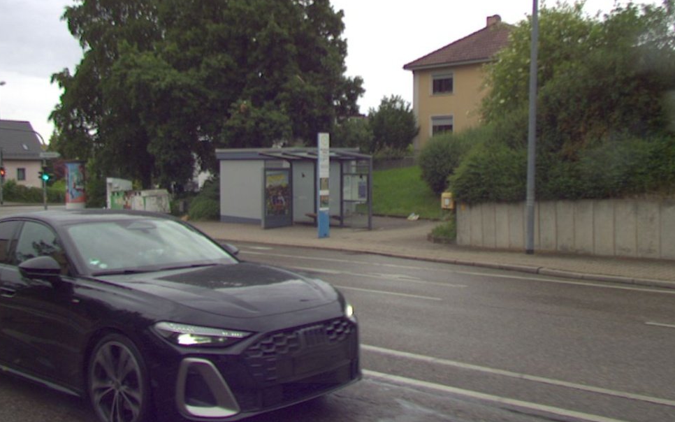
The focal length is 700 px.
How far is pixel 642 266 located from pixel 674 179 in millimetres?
1887

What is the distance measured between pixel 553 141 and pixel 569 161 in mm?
751

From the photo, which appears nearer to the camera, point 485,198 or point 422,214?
point 485,198

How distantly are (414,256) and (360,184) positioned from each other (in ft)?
19.9

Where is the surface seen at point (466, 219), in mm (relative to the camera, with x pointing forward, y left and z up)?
(19440, -3539, -220)

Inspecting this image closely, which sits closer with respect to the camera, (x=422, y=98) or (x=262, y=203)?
(x=262, y=203)

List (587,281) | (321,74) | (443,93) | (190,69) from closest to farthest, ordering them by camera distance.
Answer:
(587,281) < (321,74) < (190,69) < (443,93)

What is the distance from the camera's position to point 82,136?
1874 inches

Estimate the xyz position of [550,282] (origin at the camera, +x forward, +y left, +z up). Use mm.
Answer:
(14223, -4245, -1393)

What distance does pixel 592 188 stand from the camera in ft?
52.4

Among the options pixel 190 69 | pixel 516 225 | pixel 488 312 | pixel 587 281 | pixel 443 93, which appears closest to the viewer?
pixel 488 312

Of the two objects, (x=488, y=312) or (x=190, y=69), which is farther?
(x=190, y=69)

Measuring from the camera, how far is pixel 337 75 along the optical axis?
36.7 meters

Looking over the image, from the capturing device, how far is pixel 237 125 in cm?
3428

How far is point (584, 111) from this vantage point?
16242 mm

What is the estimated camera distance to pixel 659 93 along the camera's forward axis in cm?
1534

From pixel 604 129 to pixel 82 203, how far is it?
36.3 m

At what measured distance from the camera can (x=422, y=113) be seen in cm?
4841

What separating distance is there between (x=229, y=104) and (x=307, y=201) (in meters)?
9.97

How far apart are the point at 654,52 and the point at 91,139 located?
40.1 metres

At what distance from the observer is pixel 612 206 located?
15.7 m

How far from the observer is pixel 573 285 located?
45.5 feet

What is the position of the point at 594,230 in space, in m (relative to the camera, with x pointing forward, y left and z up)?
(16.00, -5.75, -0.42)
